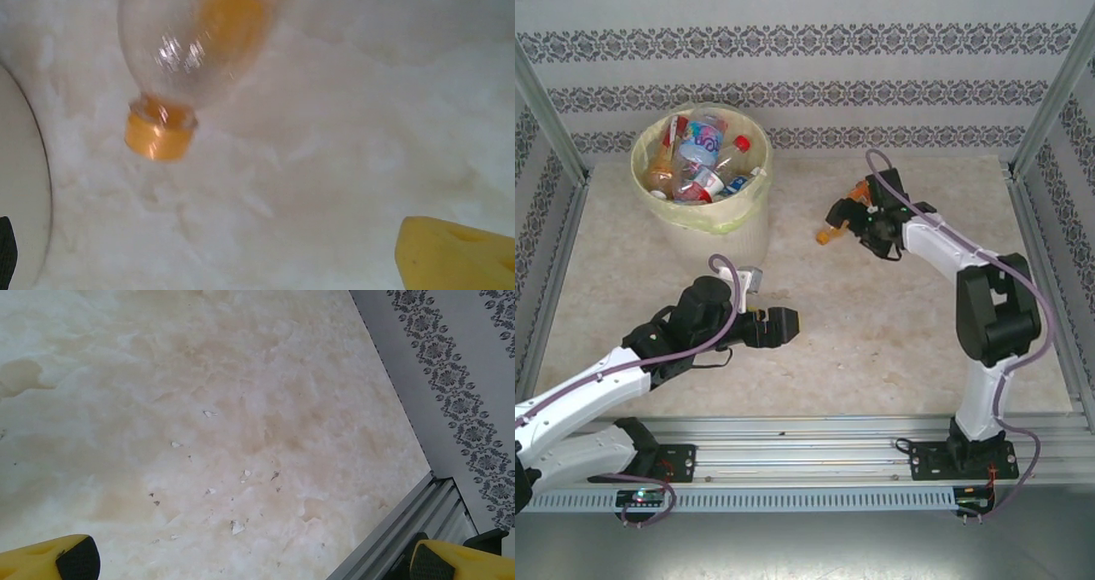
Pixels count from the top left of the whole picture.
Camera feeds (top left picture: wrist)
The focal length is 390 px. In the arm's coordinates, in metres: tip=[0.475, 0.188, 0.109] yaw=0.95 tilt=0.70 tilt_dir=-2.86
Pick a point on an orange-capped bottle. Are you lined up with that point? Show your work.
Orange-capped bottle: pixel (203, 15)
Going straight down, the gripper lands at: (323, 161)
Offset right in the image ≈ -0.031 m
Offset up in the image ≈ 0.060 m
Image right, in the arm's axes = (cos(yaw), sin(yaw)) = (cos(0.95), sin(0.95)) = (0.582, 0.813)
Image up, in the arm's axes = (-sin(yaw), cos(yaw)) = (-0.813, 0.582)
Move = offset right × image right + offset up × image up = -0.031 × (0.582, 0.813) + 0.060 × (-0.813, 0.582) = (-0.067, 0.010) m
Goal = tip + move = (0.475, 0.188) + (-0.067, 0.010) = (0.408, 0.198) m
Distance to move = √((-0.067)² + 0.010²) = 0.068 m
Lined up (within 0.02 m)? 0.068 ≥ 0.02, so no
